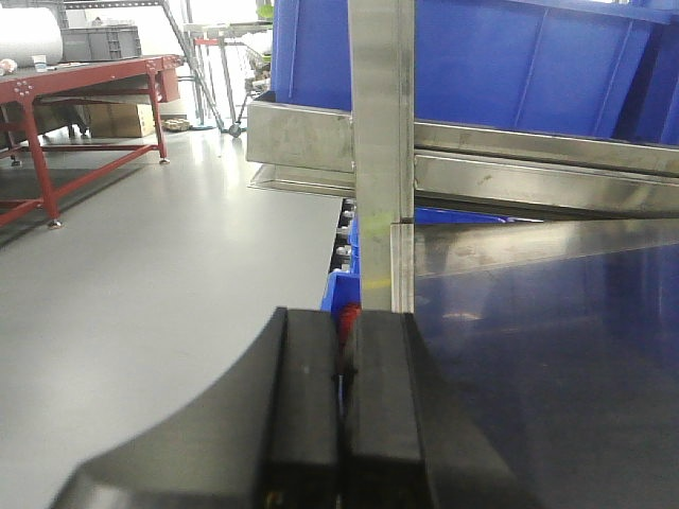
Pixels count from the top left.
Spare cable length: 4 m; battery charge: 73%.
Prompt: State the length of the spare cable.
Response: 4 m

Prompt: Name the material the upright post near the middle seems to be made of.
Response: Metal, probably steel

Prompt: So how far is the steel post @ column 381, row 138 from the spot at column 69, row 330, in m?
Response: Somewhere around 1.74 m.

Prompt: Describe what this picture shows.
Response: A gripper's dark fingers point into a workshop-like space with a grey floor, a metal post and rails, large blue containers and a red-framed table in the background.

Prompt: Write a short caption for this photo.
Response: Gripper's view of an industrial workspace

